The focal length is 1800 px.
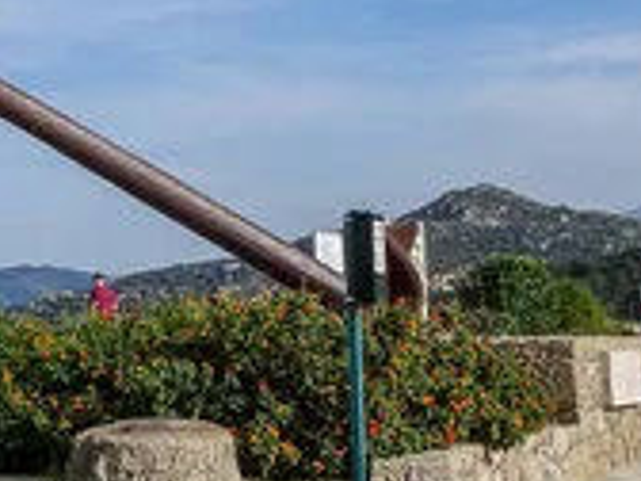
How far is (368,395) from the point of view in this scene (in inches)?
397

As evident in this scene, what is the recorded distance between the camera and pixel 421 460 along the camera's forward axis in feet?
31.3

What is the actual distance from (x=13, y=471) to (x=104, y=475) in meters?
2.75

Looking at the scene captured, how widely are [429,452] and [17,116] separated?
530 cm

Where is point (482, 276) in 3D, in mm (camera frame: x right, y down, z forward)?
(2242, 500, 25065)

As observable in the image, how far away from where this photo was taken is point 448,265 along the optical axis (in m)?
32.6

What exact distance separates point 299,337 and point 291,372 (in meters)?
0.29

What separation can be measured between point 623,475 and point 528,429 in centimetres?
193

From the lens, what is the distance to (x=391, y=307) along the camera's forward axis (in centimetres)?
1150

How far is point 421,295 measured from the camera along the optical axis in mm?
14483

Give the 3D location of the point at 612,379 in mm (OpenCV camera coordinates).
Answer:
(2097, 1000, 13070)

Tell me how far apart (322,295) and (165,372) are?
2.39m

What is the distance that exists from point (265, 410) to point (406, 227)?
5.62 m

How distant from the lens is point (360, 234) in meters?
8.99

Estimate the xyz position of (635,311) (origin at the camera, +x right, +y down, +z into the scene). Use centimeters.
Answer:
(698, 156, 4029)

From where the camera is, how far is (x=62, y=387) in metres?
10.7

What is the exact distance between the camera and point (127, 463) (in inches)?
315

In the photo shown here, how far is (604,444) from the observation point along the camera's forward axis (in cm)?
1297
